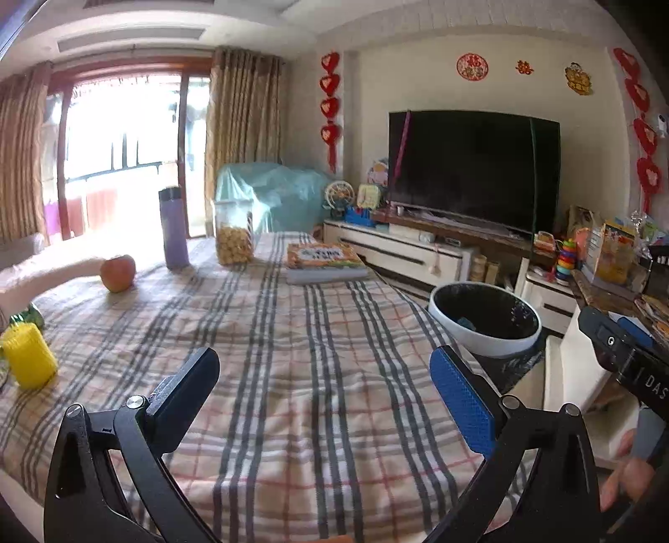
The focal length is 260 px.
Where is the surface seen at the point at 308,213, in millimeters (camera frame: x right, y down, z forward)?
(-105, -492, 2033)

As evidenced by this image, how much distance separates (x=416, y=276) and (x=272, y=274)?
125.9cm

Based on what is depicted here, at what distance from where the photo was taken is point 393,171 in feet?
5.495

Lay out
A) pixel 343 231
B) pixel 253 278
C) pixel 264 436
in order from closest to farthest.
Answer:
pixel 264 436, pixel 253 278, pixel 343 231

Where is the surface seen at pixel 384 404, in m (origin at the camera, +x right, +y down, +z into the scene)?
(0.060, 0.126, 0.222)

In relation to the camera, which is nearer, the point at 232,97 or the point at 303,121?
the point at 232,97

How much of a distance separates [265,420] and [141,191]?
400.3 centimetres

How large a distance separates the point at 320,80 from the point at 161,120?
232.1 centimetres

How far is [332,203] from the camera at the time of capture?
2065mm

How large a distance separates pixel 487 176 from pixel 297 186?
1.493 meters

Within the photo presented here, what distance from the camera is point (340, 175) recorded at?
2194mm

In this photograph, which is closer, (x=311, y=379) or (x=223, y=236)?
(x=311, y=379)

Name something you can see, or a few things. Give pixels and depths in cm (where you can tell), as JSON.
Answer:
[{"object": "purple bottle", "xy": [174, 228], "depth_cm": 52.5}, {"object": "book", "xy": [324, 261], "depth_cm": 53.0}, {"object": "TV", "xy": [473, 167], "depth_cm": 127.4}, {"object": "snack jar", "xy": [233, 236], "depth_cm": 55.7}, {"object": "yellow cup", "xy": [28, 361]}, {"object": "apple", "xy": [118, 272], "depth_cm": 41.8}]

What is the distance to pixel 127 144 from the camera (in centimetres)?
256.5

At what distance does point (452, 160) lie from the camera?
1367 mm

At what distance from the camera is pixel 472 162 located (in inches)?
49.88

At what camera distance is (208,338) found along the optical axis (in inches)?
12.28

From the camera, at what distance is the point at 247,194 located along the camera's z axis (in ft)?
6.694
